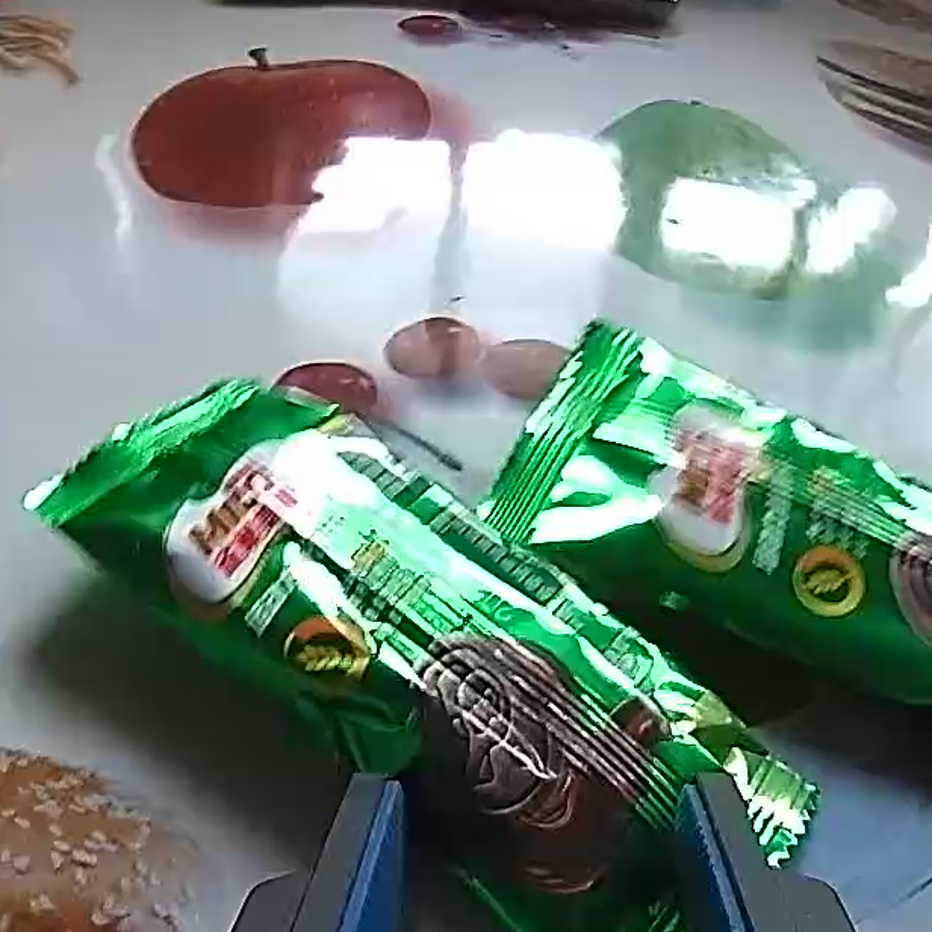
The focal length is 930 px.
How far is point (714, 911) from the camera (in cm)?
9.4
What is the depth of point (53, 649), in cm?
14.1
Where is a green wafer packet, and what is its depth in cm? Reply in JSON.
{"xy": [542, 736], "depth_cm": 12.5}
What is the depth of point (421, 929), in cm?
12.7
